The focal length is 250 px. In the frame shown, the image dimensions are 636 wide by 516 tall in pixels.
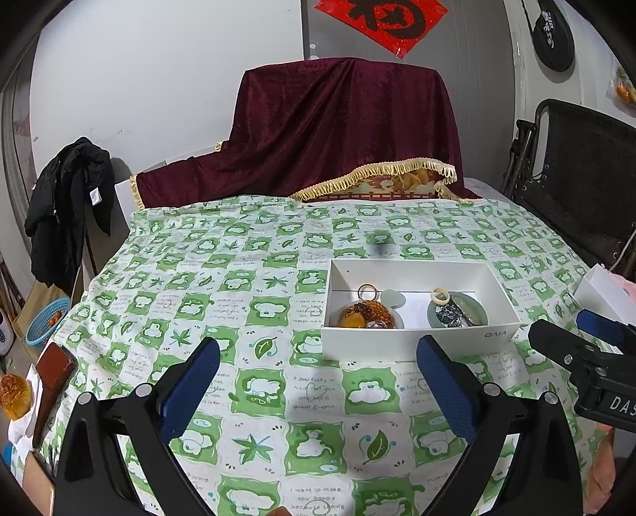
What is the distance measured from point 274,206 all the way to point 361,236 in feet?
0.659

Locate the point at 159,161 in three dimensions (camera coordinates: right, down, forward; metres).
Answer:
(-0.580, -0.396, 0.687)

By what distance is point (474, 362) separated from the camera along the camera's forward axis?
0.608ft

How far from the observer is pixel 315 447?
0.469 ft

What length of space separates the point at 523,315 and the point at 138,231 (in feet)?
2.427

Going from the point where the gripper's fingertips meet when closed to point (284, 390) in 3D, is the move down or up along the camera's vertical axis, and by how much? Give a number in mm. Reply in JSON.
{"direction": "down", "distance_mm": 64}

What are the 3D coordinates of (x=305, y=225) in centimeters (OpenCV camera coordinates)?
(-2.3, -7.6, 41.1)

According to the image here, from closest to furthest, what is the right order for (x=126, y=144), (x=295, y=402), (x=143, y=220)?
(x=295, y=402), (x=143, y=220), (x=126, y=144)

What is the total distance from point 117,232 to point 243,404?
3.376ft

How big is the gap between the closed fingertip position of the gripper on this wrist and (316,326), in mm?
111

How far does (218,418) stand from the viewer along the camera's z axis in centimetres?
15.8

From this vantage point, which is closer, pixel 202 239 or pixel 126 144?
pixel 202 239

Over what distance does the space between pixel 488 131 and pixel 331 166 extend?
2.246 ft

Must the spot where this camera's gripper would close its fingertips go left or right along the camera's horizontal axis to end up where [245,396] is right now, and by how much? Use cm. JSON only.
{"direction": "left", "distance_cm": 6.1}

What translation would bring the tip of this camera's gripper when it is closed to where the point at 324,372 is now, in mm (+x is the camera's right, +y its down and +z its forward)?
(5, 54, 66)

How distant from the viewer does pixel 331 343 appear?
0.630 feet

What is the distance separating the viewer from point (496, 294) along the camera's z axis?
209 mm

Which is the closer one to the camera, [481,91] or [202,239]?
[202,239]

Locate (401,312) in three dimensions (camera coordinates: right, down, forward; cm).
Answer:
(8.9, 4.6, 24.8)

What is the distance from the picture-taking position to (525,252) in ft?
1.019

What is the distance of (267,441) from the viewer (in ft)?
0.481

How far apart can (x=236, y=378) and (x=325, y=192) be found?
398 millimetres

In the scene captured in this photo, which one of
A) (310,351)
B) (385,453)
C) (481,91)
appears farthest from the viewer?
(481,91)

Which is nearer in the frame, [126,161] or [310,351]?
[310,351]

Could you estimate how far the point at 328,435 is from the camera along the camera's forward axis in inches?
5.93

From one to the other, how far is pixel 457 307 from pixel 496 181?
2.754 ft

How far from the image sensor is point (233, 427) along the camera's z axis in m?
0.153
